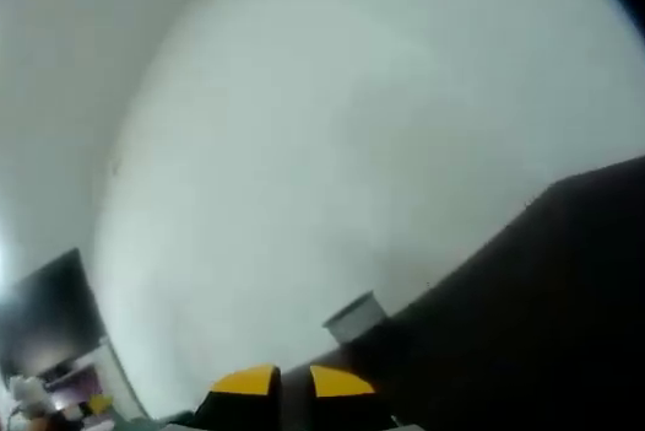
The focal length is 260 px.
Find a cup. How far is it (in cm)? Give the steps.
Location: (354, 314)
Endpoints: (331, 334), (380, 303)
Size in pixels = √((380 − 331)² + (334 − 303)²) = 58 px
Real size ≈ 7.9 cm
Distance from the camera = focal length × real size ÷ size in pixels = 260 × 7.9 ÷ 58 = 35.4 cm
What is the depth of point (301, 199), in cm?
67.5
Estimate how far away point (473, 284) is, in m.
0.32
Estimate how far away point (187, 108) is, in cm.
90.9
